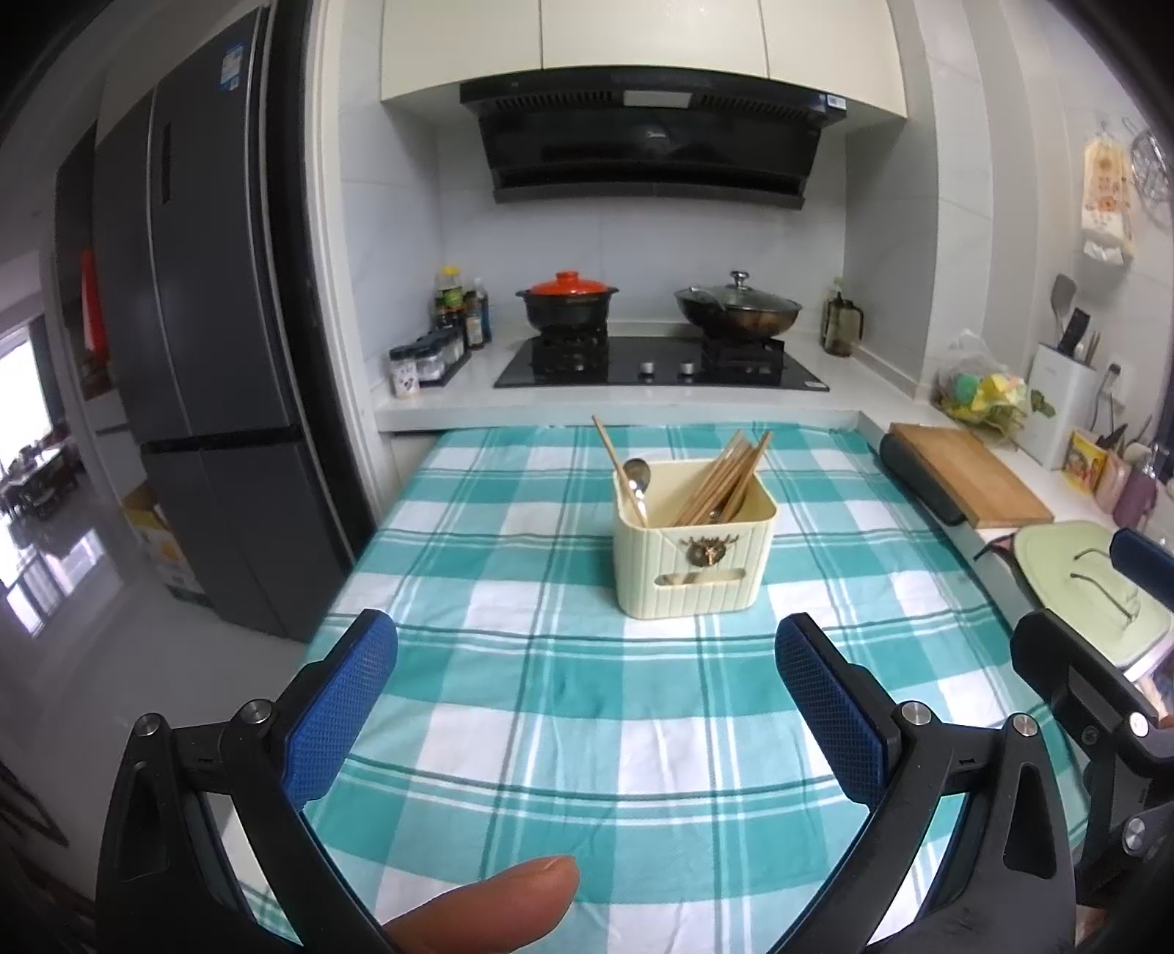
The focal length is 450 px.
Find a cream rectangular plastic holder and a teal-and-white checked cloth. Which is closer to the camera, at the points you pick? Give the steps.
Cream rectangular plastic holder: at (670, 571), depth ≈ 43.4 cm
Teal-and-white checked cloth: at (536, 720), depth ≈ 37.0 cm
Compare the depths: 37.0 < 43.4
Closer to the camera: teal-and-white checked cloth
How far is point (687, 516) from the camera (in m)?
0.503
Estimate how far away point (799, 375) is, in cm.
97.1
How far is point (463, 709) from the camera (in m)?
0.379
